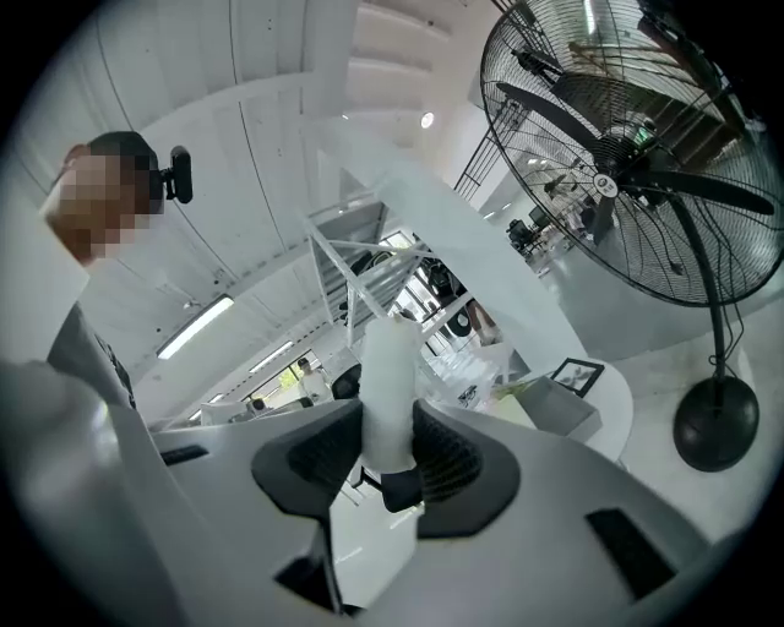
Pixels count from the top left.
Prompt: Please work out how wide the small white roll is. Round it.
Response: 3 centimeters

